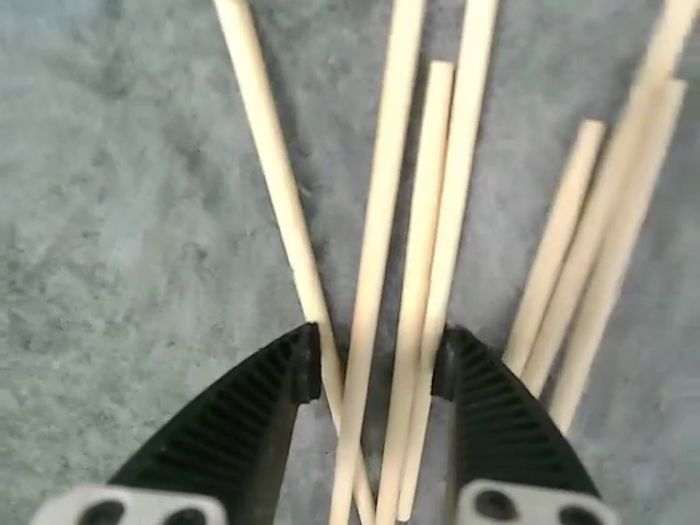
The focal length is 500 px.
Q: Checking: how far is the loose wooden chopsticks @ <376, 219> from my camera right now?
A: Around 0.121 meters.
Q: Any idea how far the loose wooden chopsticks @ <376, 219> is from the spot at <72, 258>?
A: Estimated: 0.076 meters.
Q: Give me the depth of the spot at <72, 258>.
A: I'd say 0.123 meters.
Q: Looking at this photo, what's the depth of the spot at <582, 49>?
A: I'd say 0.106 meters.
